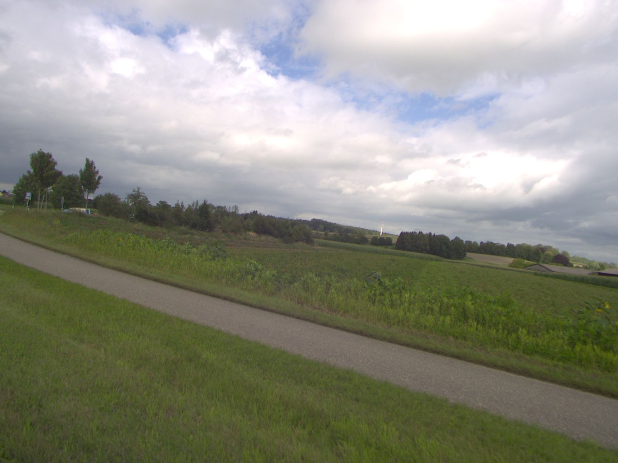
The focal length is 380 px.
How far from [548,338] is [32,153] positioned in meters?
51.0

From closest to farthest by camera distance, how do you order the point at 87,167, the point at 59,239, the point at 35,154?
the point at 59,239
the point at 35,154
the point at 87,167

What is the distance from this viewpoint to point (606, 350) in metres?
7.82

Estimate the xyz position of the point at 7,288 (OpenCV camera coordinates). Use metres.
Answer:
(-5.56, 1.01, 6.79)

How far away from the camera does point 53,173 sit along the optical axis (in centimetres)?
4974

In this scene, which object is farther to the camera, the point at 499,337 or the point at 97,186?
the point at 97,186

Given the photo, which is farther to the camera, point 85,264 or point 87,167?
point 87,167

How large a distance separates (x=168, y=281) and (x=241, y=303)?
2856 millimetres

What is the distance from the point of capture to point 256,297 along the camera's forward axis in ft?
31.0

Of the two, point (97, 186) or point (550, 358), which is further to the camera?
point (97, 186)

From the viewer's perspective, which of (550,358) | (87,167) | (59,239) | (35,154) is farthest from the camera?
(87,167)

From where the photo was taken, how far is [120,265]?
12376 millimetres

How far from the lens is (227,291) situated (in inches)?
390

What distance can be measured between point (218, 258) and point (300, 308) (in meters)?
6.98

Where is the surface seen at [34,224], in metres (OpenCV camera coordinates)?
(-18.07, -0.44, 24.37)

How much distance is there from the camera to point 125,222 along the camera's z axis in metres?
53.9

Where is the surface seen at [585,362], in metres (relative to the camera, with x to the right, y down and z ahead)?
(4.94, 2.26, 6.96)

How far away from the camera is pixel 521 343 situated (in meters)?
7.60

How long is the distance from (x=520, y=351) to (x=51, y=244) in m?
17.7

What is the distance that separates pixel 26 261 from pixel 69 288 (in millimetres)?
4932

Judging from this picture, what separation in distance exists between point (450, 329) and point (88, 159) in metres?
54.1

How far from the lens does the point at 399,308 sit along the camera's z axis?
8.82 metres

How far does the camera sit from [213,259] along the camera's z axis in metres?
14.4
